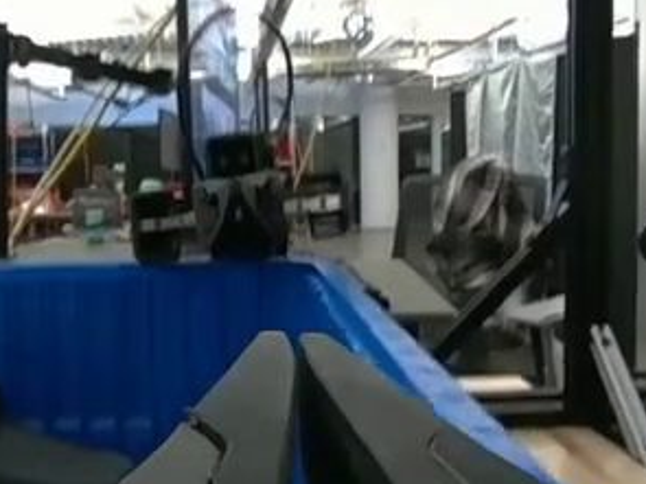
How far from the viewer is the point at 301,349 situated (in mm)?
99

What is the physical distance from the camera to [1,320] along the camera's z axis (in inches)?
23.29

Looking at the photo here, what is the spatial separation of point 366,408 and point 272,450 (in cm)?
1.5

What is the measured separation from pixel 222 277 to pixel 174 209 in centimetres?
8.1

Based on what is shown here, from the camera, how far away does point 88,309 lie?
60.0cm

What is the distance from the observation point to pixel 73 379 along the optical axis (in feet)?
1.984

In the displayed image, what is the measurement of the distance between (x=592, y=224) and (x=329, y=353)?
710 millimetres

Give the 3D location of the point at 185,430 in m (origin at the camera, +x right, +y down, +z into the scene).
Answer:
(-0.014, 0.019, 0.071)

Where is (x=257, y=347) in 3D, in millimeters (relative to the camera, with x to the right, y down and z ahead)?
(-9, 15, 99)

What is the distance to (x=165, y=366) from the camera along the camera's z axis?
61.1 centimetres

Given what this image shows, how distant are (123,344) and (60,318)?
6.0 centimetres

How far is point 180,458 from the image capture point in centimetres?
6.5

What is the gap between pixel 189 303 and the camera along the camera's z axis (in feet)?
1.999

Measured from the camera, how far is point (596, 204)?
0.753 metres

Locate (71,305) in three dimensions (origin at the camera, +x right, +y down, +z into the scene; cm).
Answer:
(-22.1, 5.6, 59.8)

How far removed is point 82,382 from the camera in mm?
606
